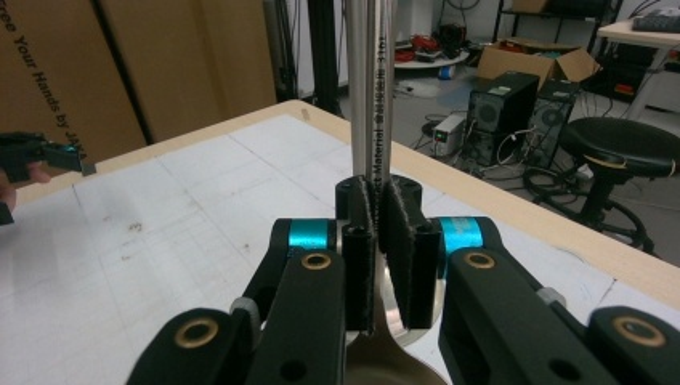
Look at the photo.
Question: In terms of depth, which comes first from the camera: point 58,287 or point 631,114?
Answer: point 58,287

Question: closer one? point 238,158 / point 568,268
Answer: point 568,268

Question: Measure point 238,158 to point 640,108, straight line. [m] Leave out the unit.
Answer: 1.75

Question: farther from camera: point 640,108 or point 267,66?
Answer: point 267,66

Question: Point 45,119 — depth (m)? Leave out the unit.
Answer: 1.55

